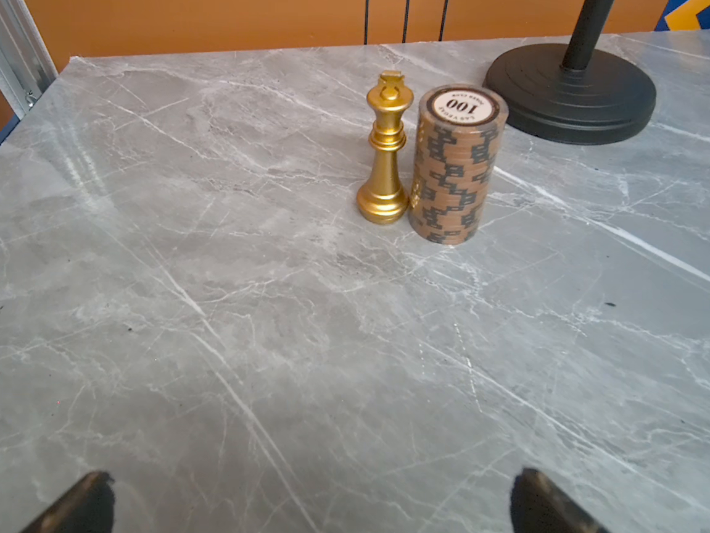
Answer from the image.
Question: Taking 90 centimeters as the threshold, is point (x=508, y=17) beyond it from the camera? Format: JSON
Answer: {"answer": false}

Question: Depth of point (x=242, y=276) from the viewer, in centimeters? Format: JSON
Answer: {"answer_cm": 22.0}

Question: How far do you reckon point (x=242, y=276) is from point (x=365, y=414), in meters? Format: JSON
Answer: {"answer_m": 0.094}

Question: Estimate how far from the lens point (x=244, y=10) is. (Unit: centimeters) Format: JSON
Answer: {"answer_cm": 37.5}

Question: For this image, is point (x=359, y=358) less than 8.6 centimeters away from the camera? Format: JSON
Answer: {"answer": false}

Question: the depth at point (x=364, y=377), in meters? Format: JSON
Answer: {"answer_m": 0.188}

